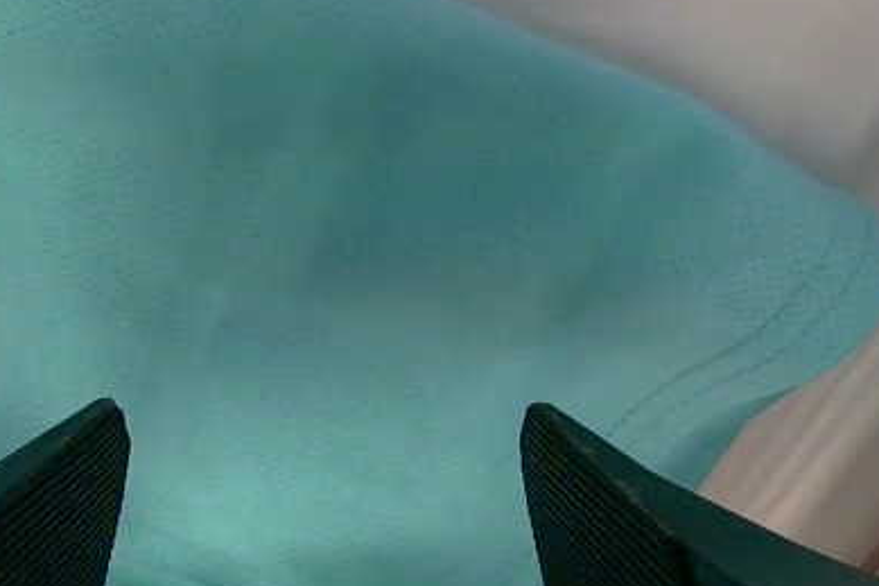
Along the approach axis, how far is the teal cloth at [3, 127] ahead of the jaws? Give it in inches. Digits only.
1.6
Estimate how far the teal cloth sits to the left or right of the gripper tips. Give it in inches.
2.2 left
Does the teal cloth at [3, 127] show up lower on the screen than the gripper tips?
no
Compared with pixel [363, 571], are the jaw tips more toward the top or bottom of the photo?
top
